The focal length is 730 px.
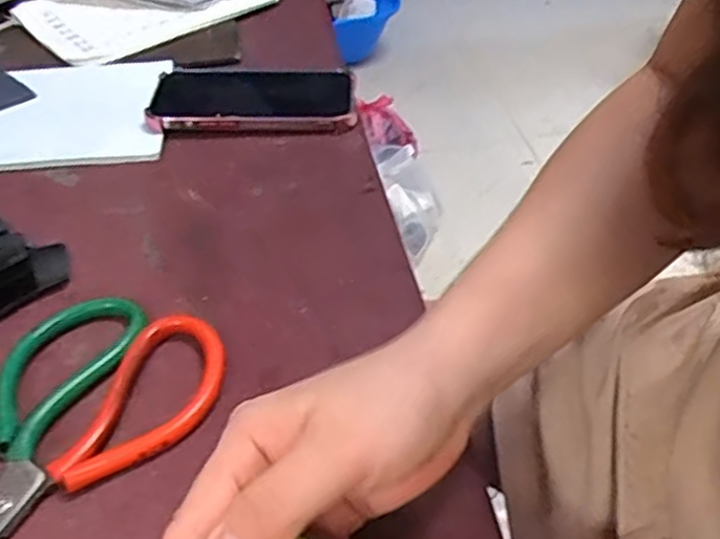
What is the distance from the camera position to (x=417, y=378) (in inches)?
10.32

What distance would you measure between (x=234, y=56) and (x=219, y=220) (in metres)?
0.205

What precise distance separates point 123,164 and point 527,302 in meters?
0.315

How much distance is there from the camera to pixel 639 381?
43.0 cm

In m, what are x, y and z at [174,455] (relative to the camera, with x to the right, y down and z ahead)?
(-0.084, 0.085, 0.333)

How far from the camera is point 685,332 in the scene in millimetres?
434

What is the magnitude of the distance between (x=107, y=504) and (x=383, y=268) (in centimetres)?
19.2

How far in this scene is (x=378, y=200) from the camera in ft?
1.530

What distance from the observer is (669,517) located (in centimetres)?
38.7

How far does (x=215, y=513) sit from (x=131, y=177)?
30.0 cm

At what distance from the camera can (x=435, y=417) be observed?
25.9 centimetres

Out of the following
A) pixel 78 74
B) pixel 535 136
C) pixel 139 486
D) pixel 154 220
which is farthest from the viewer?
pixel 535 136

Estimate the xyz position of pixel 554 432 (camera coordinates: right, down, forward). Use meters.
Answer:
(0.117, 0.098, 0.440)

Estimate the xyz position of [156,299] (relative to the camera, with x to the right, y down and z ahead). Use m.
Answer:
(-0.112, 0.017, 0.405)

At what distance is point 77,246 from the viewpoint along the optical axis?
434 millimetres

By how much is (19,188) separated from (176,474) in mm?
263

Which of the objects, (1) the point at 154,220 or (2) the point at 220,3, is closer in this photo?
(1) the point at 154,220

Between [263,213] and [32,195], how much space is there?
0.516 ft

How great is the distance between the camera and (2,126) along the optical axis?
21.75 inches

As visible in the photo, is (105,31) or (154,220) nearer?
(154,220)

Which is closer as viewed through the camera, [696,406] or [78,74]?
[696,406]

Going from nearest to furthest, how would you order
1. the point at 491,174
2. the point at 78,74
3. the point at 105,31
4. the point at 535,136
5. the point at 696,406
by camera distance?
the point at 696,406 → the point at 78,74 → the point at 105,31 → the point at 491,174 → the point at 535,136

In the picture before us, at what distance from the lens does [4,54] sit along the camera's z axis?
0.615 metres
